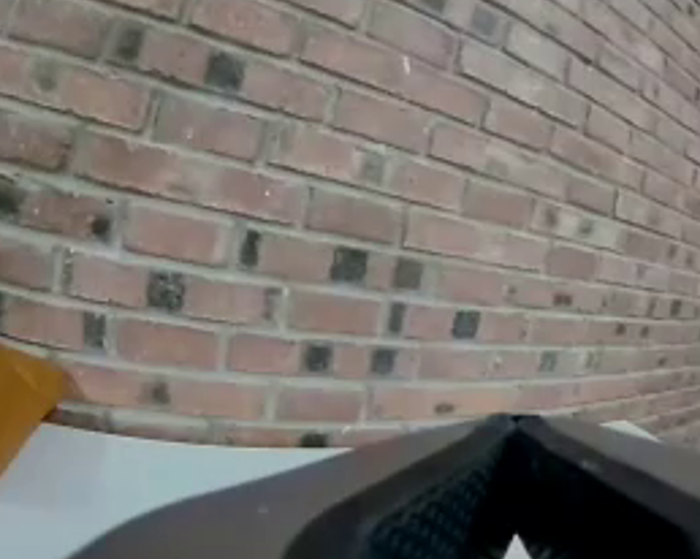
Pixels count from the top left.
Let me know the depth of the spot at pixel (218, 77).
About 40.9 cm.
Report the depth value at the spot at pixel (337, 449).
About 54.2 cm.
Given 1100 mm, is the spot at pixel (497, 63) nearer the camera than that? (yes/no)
Yes.
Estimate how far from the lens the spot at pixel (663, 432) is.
About 77.9 cm.
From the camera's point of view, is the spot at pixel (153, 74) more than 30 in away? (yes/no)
No.
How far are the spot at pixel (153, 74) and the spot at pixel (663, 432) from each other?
About 117.2 cm.
